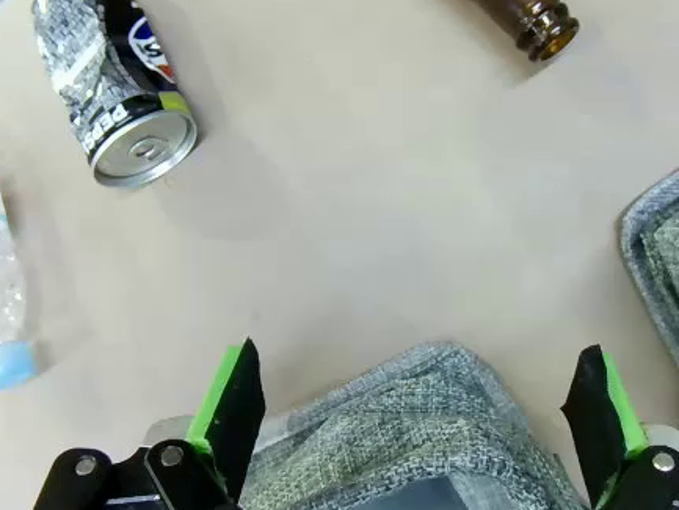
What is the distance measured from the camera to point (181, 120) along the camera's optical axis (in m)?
0.237

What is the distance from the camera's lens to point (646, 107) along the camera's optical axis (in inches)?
8.55

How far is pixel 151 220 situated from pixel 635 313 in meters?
0.225

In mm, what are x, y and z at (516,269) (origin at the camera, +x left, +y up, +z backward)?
(-73, -6, -229)

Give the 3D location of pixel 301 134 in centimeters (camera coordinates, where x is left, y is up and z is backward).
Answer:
(1.7, 5.4, -25.0)

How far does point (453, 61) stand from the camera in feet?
0.775

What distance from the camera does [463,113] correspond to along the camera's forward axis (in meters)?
0.235

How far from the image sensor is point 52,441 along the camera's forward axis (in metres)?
0.277

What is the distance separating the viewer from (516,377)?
0.227 metres

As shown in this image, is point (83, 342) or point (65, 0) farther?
point (83, 342)

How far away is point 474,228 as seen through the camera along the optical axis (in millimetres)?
233

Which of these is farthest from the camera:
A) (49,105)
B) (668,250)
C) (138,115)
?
(49,105)

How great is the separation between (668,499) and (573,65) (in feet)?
0.638

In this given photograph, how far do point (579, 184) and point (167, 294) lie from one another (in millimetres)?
193

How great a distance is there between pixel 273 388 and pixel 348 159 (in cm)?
10.7

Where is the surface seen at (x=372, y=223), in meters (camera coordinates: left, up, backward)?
(-0.014, 0.013, -0.242)

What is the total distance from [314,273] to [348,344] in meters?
0.034

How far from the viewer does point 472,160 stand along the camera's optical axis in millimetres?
234

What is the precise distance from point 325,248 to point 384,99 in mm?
70

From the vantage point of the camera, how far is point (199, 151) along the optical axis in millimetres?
261

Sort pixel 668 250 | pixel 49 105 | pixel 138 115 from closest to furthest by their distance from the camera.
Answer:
1. pixel 668 250
2. pixel 138 115
3. pixel 49 105

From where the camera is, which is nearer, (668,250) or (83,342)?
(668,250)

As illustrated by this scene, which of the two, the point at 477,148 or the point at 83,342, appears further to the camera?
the point at 83,342
